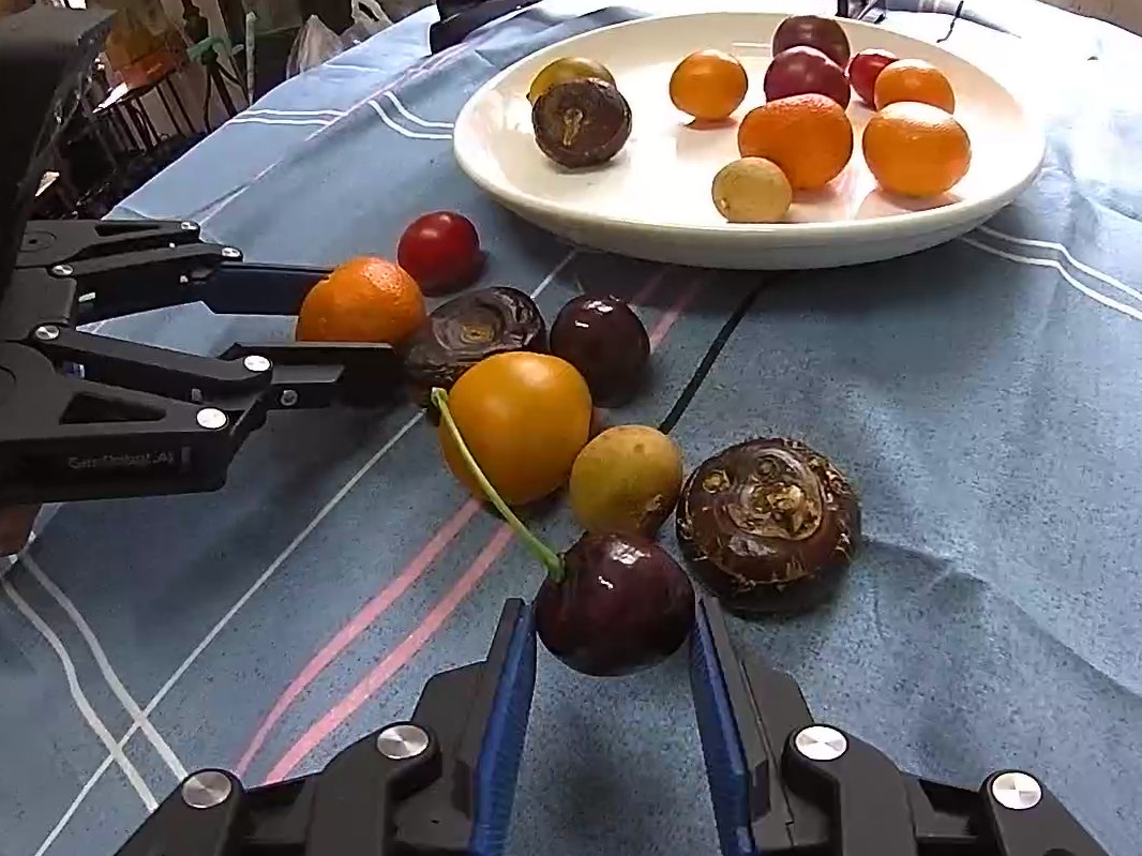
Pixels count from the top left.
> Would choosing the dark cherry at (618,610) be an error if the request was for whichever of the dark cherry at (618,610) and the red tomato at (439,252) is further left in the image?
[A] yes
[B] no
[A] yes
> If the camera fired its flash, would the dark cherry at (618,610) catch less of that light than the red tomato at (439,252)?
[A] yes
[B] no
[B] no
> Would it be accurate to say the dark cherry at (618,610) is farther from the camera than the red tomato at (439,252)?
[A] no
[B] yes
[A] no
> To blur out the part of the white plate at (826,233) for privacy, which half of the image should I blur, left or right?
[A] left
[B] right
[B] right
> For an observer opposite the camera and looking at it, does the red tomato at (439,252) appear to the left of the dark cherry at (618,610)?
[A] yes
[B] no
[B] no
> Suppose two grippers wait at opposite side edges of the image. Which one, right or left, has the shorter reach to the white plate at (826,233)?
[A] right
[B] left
[A] right
